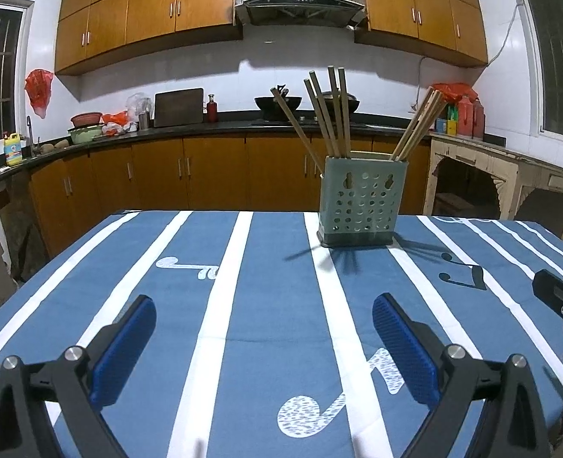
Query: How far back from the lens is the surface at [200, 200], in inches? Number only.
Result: 63.5
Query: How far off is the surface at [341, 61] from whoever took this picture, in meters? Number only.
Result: 1.748
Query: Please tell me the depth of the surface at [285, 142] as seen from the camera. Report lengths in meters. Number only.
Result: 1.474
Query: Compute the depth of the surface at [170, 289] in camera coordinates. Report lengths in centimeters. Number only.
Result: 30.7
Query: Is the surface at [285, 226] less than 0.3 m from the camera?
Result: Nope
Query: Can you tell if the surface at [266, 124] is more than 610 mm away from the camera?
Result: Yep
